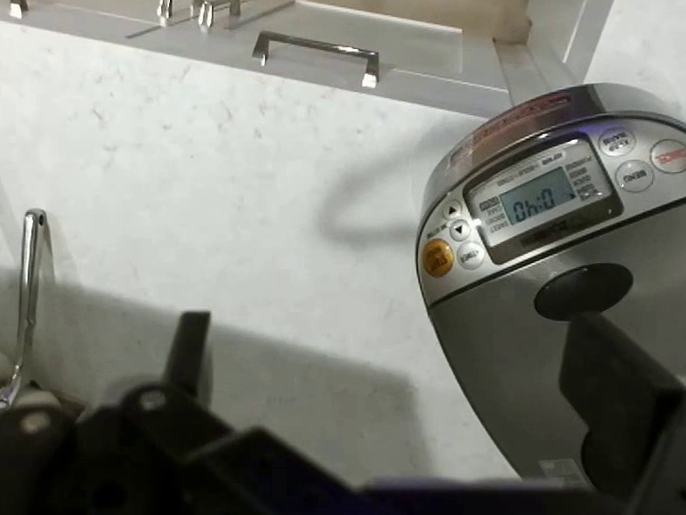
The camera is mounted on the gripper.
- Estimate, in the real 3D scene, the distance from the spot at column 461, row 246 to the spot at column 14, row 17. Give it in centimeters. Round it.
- Approximately 52 centimeters
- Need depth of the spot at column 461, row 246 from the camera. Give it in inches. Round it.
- Approximately 18 inches
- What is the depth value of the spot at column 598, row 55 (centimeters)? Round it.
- Approximately 57 centimeters
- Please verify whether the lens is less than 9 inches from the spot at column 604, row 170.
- No
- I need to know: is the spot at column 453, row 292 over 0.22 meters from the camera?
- Yes
